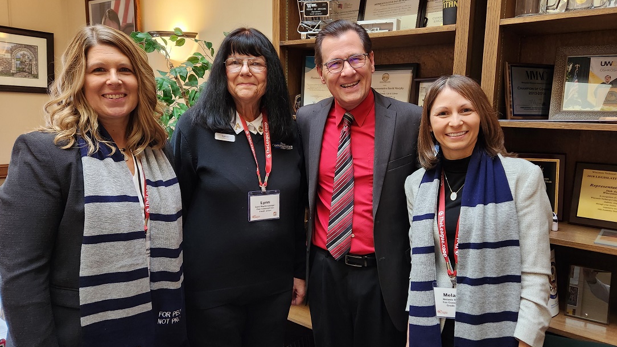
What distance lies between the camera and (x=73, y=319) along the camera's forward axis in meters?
1.26

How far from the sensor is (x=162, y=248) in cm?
142

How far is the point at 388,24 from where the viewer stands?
2025 millimetres

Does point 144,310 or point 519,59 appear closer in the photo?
point 144,310

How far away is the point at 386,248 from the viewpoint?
1.58 m

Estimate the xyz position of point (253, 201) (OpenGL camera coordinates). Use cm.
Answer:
(-21, -10, -158)

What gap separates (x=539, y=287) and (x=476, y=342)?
0.26 metres

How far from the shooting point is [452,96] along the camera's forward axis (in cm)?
137

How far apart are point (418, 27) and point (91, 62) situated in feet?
4.82

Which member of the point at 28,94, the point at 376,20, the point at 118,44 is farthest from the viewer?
the point at 28,94

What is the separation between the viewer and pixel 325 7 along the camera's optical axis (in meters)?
2.24

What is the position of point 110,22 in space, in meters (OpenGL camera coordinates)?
(-2.00, 1.53, -4.32)

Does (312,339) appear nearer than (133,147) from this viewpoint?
No

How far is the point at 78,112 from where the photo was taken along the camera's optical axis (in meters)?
1.30

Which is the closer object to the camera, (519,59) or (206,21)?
(519,59)

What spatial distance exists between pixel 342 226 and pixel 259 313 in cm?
47

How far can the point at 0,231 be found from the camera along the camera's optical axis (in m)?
1.13

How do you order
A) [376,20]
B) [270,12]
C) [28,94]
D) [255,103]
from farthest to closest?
1. [28,94]
2. [270,12]
3. [376,20]
4. [255,103]

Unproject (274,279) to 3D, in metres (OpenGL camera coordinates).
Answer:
(-0.13, -0.41, -1.66)

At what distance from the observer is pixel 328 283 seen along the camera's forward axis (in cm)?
168

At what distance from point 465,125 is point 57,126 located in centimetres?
125

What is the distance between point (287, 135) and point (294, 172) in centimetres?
15

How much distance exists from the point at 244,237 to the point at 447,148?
792 mm
